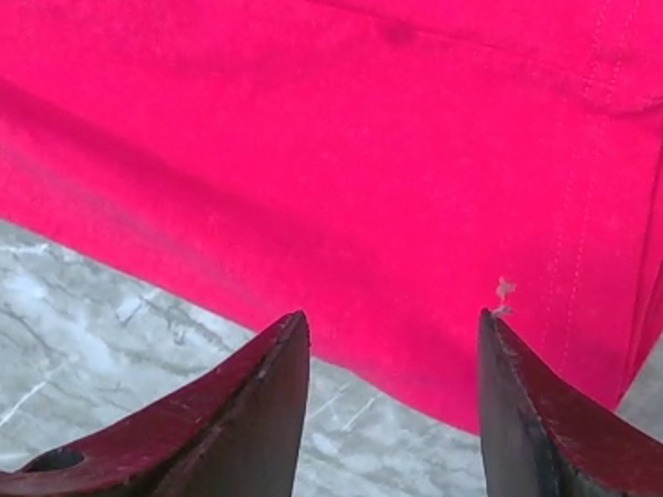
the spot at pixel column 574, row 439 depth estimate (m) = 0.08
the spot at pixel column 239, row 308 depth estimate (m) = 0.24
the spot at pixel column 153, row 412 depth estimate (m) = 0.10
the spot at pixel column 538, row 337 depth estimate (m) = 0.21
the spot at pixel column 556, row 299 depth estimate (m) = 0.20
